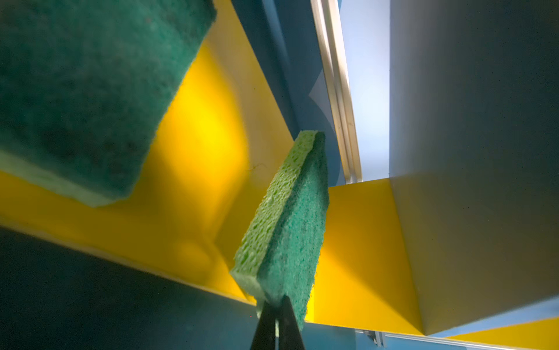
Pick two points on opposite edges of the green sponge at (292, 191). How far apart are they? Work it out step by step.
Physical size ≈ 10.3 cm
Opposite edges: (266, 300), (308, 130)
Apparent size = √((308 - 266)² + (300 - 130)²) = 175 px
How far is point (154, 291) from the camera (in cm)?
9.1
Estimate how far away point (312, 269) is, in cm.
12.9
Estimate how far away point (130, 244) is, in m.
0.076
